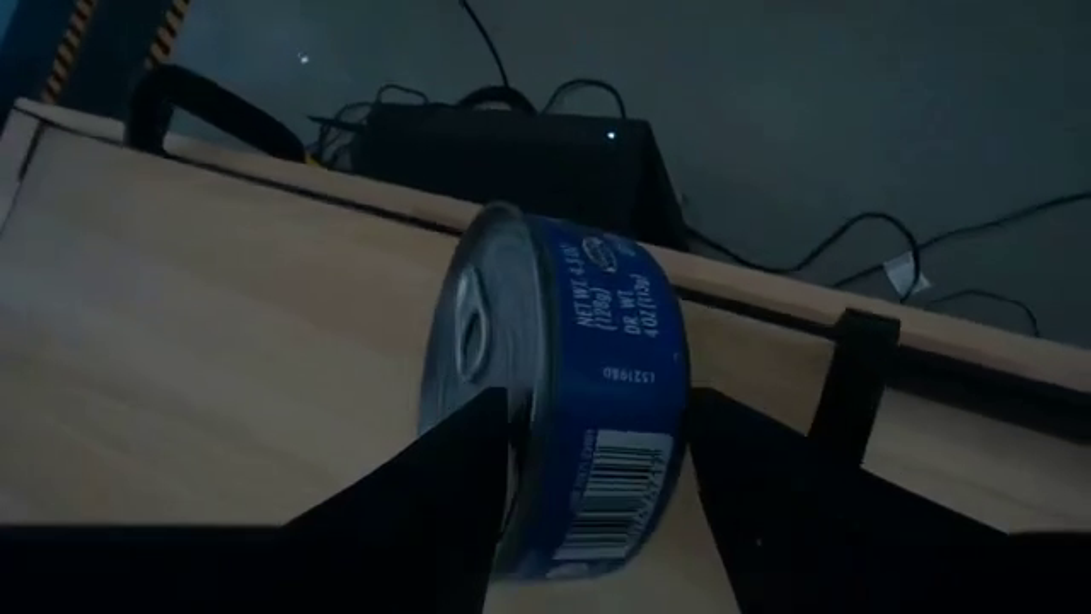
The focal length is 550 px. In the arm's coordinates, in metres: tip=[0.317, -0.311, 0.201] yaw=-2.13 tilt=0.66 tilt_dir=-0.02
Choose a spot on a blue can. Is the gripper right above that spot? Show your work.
Blue can: pixel (571, 401)
Where the gripper would land: (601, 404)
Error right in the picture ≈ 0.000 m
Error up in the picture ≈ 0.000 m
Picture right, in the arm's axes = (cos(yaw), sin(yaw)) = (cos(-2.13), sin(-2.13)) = (-0.531, -0.848)
Picture up, in the arm's axes = (-sin(yaw), cos(yaw)) = (0.848, -0.531)
Move = error right × picture right + error up × picture up = 0.000 × (-0.531, -0.848) + 0.000 × (0.848, -0.531) = (0.000, 0.000) m
Target = tip + move = (0.317, -0.311) + (0.000, 0.000) = (0.317, -0.311) m
Length of the move = √(0.000² + 0.000²) = 0.000 m
Lined up (within 0.02 m)? 0.000 < 0.02, so yes
